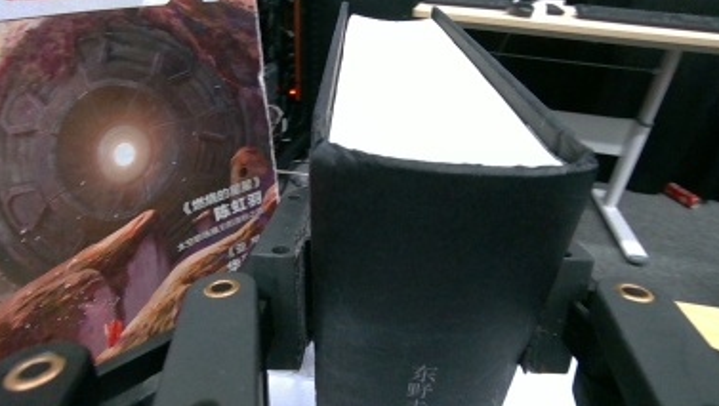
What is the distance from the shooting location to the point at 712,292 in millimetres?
1360

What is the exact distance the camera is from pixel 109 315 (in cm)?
16.2

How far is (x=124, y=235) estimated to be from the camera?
162 mm

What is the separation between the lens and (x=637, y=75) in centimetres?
156.5

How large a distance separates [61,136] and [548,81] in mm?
1805

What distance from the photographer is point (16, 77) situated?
0.121 metres

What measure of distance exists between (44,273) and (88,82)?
0.211ft

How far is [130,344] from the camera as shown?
17.2 centimetres

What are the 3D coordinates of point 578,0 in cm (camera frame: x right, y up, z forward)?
(81.9, 75.4, 152.4)

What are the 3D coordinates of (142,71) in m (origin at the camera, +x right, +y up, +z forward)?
(-0.078, 0.047, 0.151)

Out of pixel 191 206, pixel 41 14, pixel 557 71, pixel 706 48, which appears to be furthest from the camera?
pixel 557 71

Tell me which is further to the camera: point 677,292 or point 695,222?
point 695,222

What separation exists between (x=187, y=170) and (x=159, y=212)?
0.069 feet

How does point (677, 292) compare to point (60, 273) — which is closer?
point (60, 273)

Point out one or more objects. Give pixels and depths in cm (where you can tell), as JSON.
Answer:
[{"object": "thick black book", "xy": [443, 265]}, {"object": "space-art cover", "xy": [109, 151], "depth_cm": 15.0}, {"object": "white page block", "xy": [424, 94]}]

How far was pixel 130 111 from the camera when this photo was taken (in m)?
0.152

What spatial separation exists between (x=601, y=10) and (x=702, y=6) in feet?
1.406

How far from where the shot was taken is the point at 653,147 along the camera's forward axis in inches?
70.15
